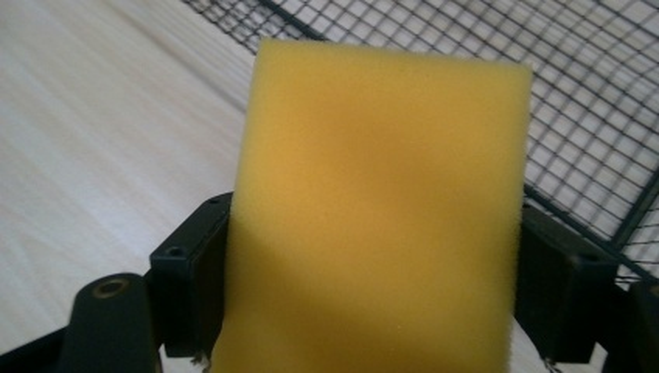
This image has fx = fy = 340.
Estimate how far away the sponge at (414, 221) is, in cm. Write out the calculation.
Physical span: about 6.8 cm
Edges: (232, 204), (517, 231)
Apparent span = sqrt((517 - 232)^2 + (231 - 204)^2) = 286 px
Distance = focal length * physical span / apparent span = 340 * 6.8 / 286 = 8.1 cm
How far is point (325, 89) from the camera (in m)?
0.081
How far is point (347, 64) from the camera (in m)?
0.081
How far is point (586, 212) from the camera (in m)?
0.204
